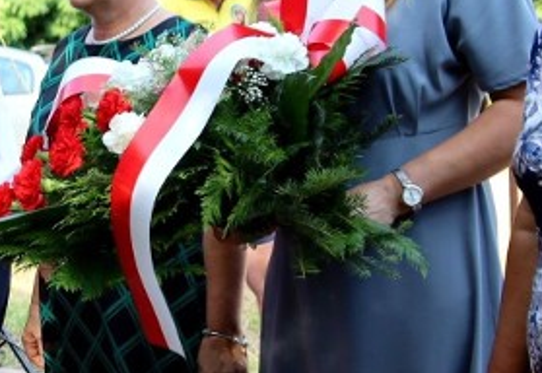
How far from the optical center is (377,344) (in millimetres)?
3639

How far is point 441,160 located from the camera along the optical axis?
3.52m

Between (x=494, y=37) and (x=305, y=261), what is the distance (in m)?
0.59

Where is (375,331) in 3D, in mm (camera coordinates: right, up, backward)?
(211, -291, -3640)

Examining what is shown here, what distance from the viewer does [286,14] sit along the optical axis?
11.6 feet

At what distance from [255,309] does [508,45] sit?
290 inches

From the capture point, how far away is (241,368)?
13.7 feet

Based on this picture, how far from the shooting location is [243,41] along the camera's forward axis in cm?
335

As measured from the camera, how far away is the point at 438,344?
12.0ft

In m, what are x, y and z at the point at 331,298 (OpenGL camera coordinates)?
(0.12, -0.23, -3.67)

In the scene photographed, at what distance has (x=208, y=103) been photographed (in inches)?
131

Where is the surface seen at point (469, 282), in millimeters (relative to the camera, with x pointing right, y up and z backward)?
(402, -195, -3663)

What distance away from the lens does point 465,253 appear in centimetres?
367

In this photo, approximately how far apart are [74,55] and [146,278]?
1278 millimetres

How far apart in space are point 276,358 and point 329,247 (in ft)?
1.92

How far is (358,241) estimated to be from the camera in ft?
10.8

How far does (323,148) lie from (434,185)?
0.86 feet

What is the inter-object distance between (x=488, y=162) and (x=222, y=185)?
603 mm
